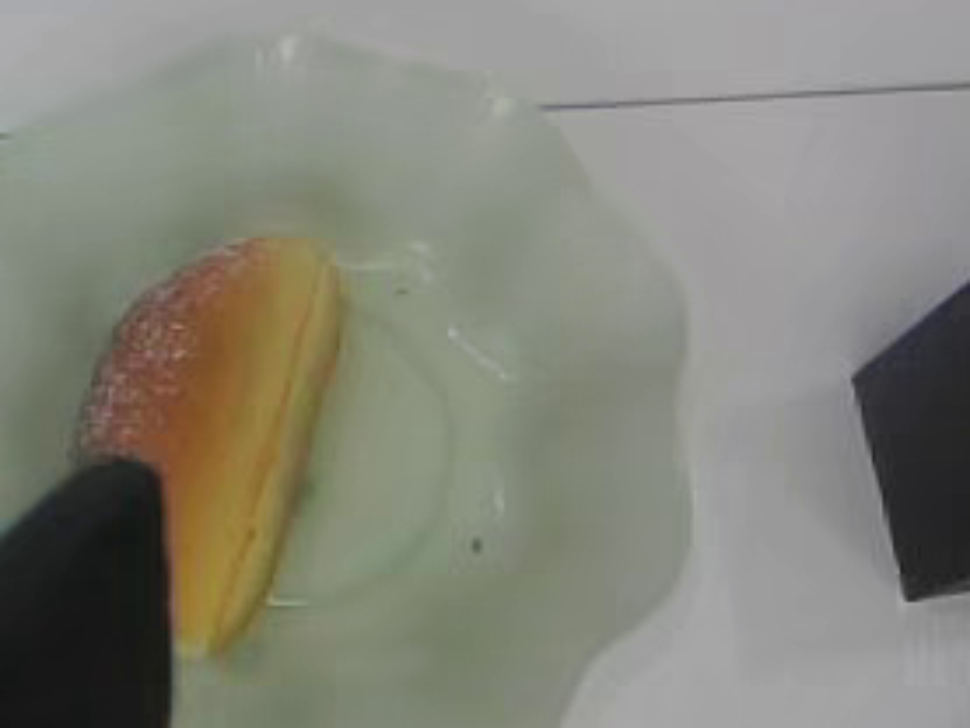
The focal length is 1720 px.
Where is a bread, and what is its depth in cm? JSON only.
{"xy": [215, 372], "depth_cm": 45.8}
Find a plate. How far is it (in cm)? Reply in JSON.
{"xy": [495, 516], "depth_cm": 51.3}
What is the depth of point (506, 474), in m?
0.517
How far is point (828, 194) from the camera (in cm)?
57.9
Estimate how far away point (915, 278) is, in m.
0.572
